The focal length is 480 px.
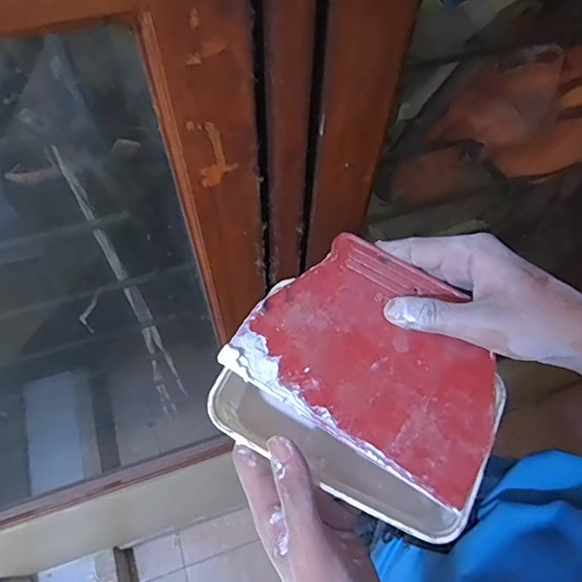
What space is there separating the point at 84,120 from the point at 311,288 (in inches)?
8.40

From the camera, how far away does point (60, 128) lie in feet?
1.206

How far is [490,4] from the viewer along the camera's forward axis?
0.435m

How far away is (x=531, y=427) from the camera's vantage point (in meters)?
0.823

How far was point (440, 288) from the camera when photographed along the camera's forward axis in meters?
0.338

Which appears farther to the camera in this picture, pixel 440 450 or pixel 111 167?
pixel 111 167

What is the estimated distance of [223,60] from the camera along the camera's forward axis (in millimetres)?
249

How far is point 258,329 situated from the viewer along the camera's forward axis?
327 mm

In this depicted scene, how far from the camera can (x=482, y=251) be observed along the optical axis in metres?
0.311

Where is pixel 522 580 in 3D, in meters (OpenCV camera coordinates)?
(0.172, 0.215, 0.357)

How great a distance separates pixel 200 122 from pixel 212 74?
31mm

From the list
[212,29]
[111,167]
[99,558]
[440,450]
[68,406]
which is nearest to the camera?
[212,29]

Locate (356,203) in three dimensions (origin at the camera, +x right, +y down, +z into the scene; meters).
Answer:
(0.054, -0.071, 0.396)

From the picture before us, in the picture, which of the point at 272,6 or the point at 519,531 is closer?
the point at 272,6

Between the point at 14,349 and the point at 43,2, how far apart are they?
1.867 metres

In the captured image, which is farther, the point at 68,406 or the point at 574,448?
the point at 68,406

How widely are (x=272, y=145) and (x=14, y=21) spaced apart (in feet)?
0.508

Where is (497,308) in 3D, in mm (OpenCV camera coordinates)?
(126, 11, 293)

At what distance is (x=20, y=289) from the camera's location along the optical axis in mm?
1431

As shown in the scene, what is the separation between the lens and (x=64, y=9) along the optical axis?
0.205m

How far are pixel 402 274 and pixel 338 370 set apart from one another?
0.085 meters

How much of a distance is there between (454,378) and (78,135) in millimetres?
327

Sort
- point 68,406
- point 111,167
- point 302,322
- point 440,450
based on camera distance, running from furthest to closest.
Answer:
1. point 68,406
2. point 111,167
3. point 302,322
4. point 440,450
